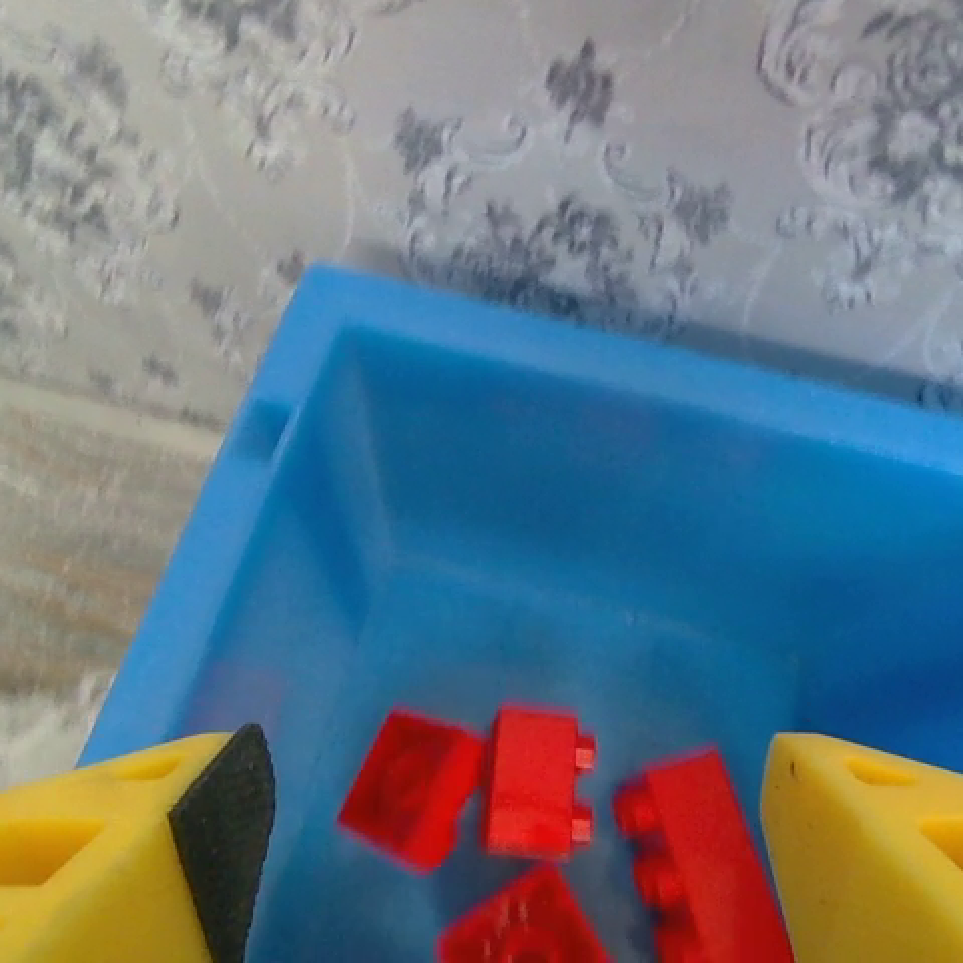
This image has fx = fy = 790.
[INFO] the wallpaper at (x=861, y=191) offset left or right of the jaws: Right 2.3 inches.
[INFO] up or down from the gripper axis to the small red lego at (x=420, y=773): Down.
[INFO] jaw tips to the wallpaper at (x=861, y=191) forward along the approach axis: 2.8 inches.
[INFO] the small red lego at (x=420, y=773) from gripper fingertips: 4.2 inches.
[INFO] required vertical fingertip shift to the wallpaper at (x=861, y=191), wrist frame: Up 2.3 inches.
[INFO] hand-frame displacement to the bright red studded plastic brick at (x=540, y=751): Right 0.3 inches; down 2.7 inches; forward 3.0 inches.
